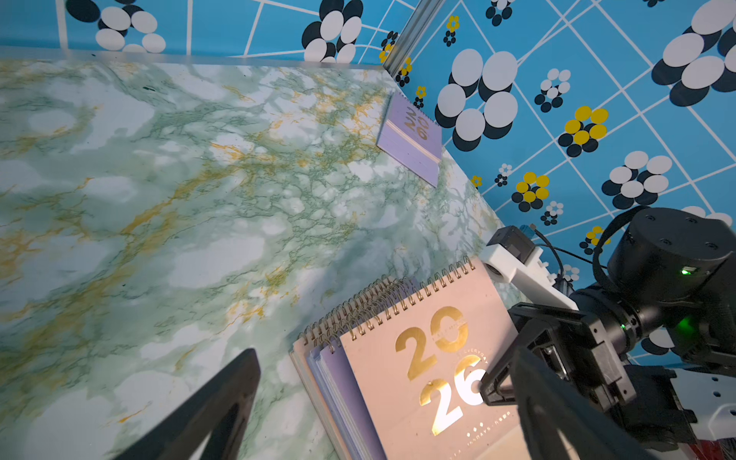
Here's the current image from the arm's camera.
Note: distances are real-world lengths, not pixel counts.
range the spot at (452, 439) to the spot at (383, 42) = 75 centimetres
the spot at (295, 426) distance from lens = 22 centimetres
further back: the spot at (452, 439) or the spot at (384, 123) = the spot at (384, 123)
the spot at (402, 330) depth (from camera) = 23 centimetres
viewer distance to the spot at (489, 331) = 24 centimetres
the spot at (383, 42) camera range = 66 centimetres
